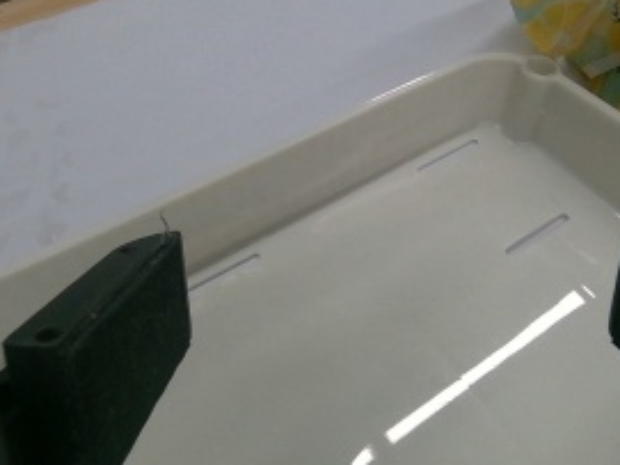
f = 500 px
[INFO] measured depth of the bare tray floor @ 399,294: 18.6 cm
[INFO] straight-line distance pixel 259,21 to the bare tray floor @ 399,294: 20.6 cm
[INFO] pixel 259,21 z distance from camera: 30.7 cm
[INFO] pixel 170,239 distance from viewpoint: 9.2 cm
[INFO] pixel 19,207 range from camera: 23.2 cm
